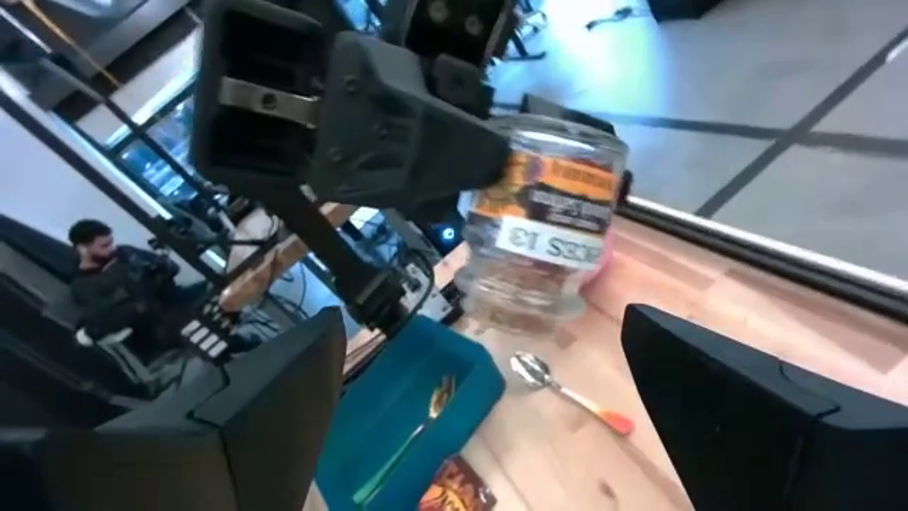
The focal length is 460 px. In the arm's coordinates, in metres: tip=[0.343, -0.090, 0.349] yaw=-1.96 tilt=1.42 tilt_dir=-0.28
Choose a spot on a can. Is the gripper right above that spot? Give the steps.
Can: at (558, 220)
Spot straight below the gripper: below the image
Error right in the image ≈ 0.024 m
Error up in the image ≈ 0.028 m
Image right, in the arm's axes = (cos(yaw), sin(yaw)) = (cos(-1.96), sin(-1.96)) = (-0.379, -0.925)
Image up, in the arm's axes = (-sin(yaw), cos(yaw)) = (0.925, -0.379)
Move = error right * image right + error up * image up = 0.024 * (-0.379, -0.925) + 0.028 * (0.925, -0.379) = (0.017, -0.033) m
New position = tip + move = (0.343, -0.090) + (0.017, -0.033) = (0.360, -0.123) m
Distance to move = sqrt(0.017^2 + (-0.033)^2) = 0.037 m
Lined up (within 0.02 m)? 0.037 >= 0.02, so no
